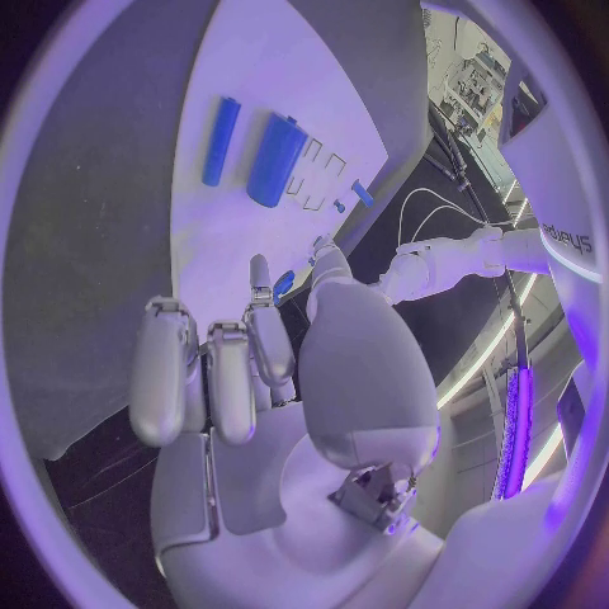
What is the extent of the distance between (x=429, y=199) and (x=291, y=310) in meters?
0.94

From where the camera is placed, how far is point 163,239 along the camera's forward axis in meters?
0.12

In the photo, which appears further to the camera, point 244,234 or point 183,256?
point 244,234

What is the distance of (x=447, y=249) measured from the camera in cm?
33.2

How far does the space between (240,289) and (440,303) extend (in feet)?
3.56

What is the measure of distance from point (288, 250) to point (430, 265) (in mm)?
341

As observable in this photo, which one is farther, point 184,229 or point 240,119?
point 184,229

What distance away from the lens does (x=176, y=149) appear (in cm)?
7.8

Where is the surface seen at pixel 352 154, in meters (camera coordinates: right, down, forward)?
(0.081, -0.181, 0.215)

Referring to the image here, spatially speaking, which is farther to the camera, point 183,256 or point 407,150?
point 407,150

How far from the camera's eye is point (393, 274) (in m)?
0.37

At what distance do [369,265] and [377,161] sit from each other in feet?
1.70

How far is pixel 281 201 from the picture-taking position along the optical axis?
19.4 cm

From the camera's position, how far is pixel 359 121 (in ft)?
0.56

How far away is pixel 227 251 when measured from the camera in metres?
0.19

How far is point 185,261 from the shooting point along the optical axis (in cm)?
15.2

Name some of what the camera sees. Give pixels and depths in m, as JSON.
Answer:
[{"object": "thick blue cylinder", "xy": [278, 159], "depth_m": 0.118}]

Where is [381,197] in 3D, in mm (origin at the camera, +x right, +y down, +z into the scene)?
(277, -286, 494)
